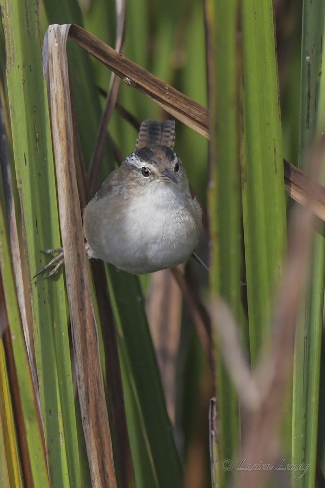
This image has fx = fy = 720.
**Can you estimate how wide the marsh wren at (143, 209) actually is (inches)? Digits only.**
2.0

